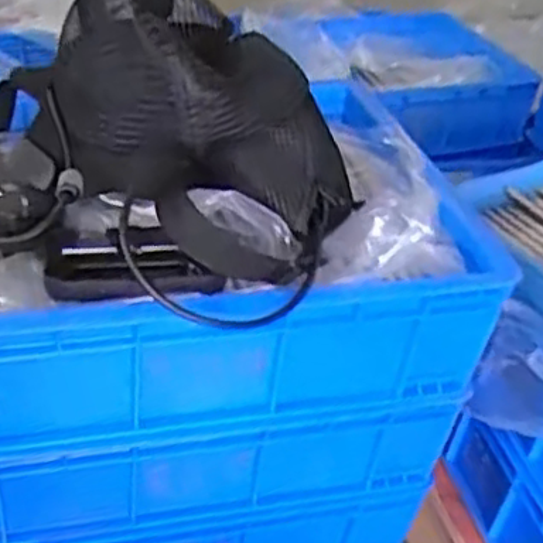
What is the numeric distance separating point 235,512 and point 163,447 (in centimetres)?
10.5

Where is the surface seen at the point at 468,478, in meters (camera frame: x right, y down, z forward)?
(0.179, 0.190, 0.750)

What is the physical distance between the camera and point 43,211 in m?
0.488

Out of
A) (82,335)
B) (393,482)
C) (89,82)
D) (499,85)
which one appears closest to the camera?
(82,335)

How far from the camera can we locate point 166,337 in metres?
0.478

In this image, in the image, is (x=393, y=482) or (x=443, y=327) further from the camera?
(x=393, y=482)

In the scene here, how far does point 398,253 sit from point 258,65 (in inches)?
6.20

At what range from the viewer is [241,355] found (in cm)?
50.5

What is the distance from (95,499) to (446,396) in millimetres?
258

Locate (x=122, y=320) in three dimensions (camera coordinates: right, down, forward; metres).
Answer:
(-0.086, 0.028, 0.461)

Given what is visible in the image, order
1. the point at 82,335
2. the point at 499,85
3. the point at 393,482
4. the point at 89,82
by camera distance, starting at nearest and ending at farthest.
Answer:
the point at 82,335
the point at 89,82
the point at 393,482
the point at 499,85

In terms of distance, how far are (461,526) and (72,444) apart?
0.402 meters

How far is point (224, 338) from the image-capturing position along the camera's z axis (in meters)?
0.491

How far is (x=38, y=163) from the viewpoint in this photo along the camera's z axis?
1.724 ft

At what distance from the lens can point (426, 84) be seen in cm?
133.2

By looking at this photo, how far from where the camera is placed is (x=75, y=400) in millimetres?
489

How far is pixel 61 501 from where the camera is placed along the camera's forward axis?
54.6cm

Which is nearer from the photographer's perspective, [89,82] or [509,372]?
[89,82]

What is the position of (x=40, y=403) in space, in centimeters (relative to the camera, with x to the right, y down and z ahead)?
(-14.1, 8.0, 48.4)

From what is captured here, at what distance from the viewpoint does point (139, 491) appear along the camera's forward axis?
559 mm

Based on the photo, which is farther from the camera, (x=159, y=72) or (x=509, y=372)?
(x=509, y=372)

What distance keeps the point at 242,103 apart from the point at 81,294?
152mm

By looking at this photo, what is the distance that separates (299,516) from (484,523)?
0.638 feet
